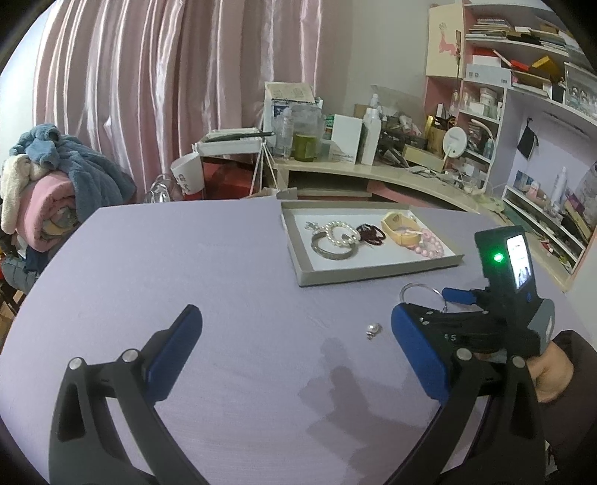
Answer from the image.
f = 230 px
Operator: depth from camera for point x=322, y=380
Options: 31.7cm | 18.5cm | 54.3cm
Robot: 18.5cm
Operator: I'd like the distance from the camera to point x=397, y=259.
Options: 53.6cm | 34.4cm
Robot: 34.4cm
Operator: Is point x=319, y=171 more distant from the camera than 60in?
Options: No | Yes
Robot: No
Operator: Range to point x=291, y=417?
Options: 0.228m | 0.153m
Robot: 0.153m
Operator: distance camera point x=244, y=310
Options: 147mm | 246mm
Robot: 246mm
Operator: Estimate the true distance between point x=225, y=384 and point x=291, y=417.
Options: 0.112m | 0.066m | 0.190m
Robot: 0.066m
